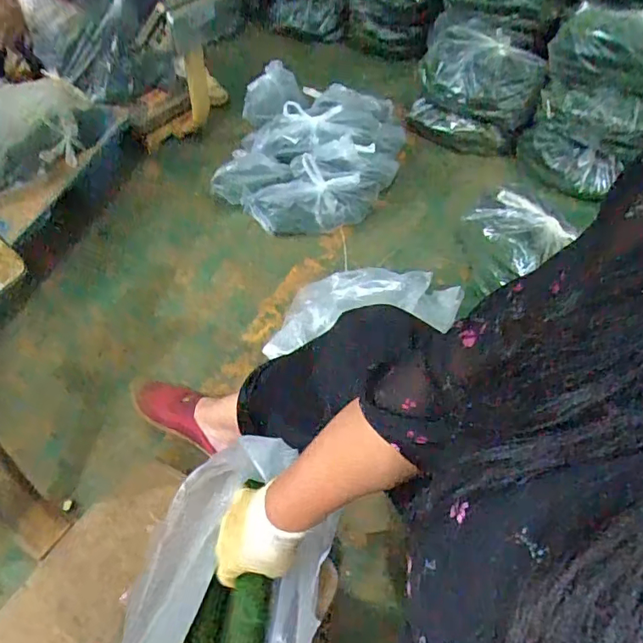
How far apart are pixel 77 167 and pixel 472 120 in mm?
1153

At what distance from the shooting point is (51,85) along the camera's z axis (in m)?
1.163

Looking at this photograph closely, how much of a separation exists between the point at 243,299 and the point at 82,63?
2.601ft

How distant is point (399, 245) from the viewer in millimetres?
1288

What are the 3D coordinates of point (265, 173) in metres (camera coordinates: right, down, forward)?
(-0.142, -0.379, 1.314)

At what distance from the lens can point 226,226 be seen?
4.414 feet

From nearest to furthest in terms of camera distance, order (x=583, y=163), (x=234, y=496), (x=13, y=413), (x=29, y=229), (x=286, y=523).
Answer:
(x=286, y=523) < (x=234, y=496) < (x=13, y=413) < (x=29, y=229) < (x=583, y=163)

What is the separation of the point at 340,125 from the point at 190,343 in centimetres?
71.3

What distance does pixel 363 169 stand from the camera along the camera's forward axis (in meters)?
1.335

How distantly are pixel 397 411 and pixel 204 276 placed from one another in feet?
2.554

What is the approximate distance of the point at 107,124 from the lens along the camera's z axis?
127.0 cm

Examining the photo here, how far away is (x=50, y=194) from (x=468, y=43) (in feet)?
4.495

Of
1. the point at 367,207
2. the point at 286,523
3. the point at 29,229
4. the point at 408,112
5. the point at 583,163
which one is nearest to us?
the point at 286,523

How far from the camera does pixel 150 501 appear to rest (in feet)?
2.260

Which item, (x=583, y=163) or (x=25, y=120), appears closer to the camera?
(x=25, y=120)

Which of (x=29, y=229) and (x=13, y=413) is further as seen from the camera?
(x=29, y=229)

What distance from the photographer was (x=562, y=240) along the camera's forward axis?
110.4 cm

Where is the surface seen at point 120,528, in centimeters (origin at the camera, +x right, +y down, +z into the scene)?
(-26.0, 26.7, 66.2)

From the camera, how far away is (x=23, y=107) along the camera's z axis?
41.58 inches

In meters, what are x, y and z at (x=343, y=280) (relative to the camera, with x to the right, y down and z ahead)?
(0.045, -0.085, 1.062)

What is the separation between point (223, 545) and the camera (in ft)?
1.719

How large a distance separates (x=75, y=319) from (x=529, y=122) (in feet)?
4.786

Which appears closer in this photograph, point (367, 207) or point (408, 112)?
point (367, 207)
